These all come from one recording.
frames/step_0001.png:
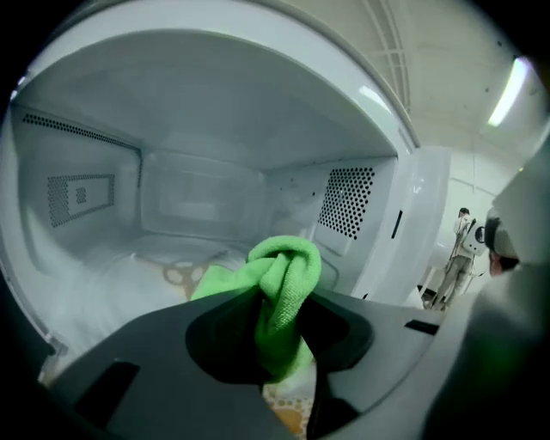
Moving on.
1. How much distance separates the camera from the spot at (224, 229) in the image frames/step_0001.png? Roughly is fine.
29 centimetres
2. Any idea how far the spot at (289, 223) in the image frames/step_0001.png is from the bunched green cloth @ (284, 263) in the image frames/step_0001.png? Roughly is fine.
10 centimetres
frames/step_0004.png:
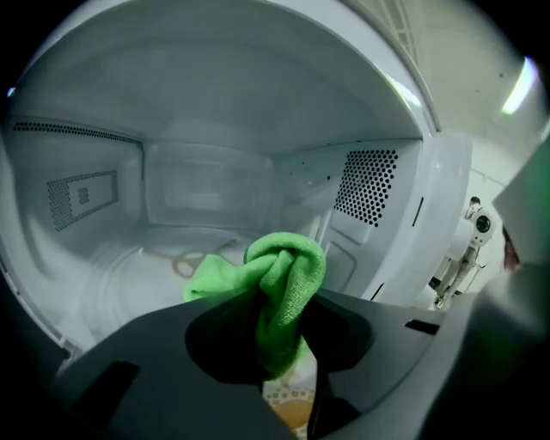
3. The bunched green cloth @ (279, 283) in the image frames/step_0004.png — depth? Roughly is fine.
8 centimetres
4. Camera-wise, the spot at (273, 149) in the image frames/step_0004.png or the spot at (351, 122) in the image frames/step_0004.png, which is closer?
the spot at (351, 122) in the image frames/step_0004.png
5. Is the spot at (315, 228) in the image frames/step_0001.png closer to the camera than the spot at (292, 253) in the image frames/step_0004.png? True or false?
false
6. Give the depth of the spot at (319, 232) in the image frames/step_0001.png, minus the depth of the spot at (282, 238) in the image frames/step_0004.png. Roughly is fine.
3 centimetres
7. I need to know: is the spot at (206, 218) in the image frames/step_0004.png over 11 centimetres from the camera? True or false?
true
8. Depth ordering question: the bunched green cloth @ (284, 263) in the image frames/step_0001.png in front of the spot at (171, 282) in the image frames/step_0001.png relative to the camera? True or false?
true
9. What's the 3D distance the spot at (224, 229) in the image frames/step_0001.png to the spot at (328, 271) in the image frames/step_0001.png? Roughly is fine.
25 centimetres
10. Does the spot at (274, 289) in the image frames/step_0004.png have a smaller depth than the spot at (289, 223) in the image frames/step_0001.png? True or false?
true
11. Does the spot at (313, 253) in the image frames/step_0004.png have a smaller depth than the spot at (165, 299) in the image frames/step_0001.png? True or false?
true
